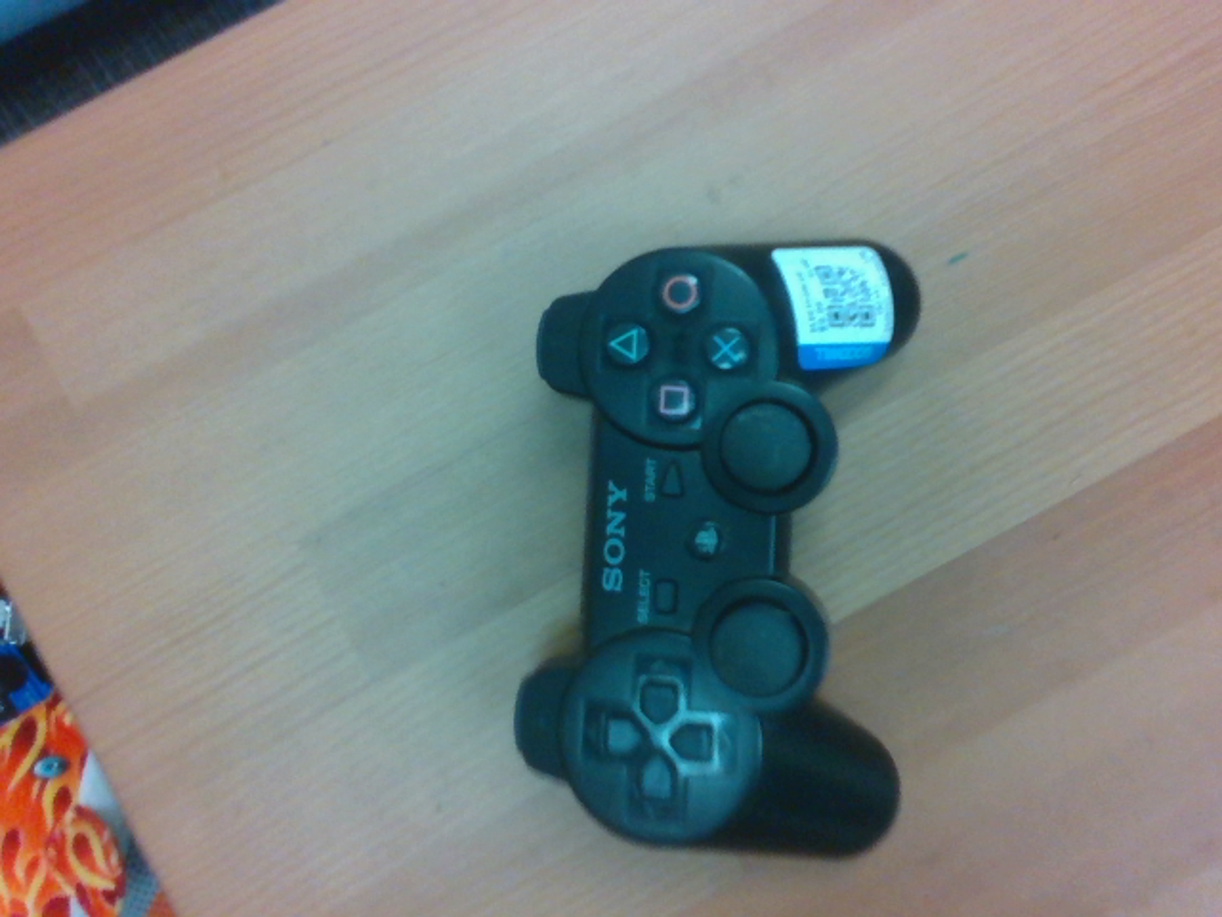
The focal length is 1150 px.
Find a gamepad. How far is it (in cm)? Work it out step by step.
Pixel: (684, 730)
Opposite edges: (703, 842), (727, 247)
Span in pixels = √((727 − 703)² + (842 − 247)²) = 595 px
True span ≈ 13.2 cm
Depth = focal length × true span / span in pixels = 1150 × 13.2 / 595 = 25.5 cm
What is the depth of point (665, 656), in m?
0.257
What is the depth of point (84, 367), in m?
0.298
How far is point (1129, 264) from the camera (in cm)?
29.8
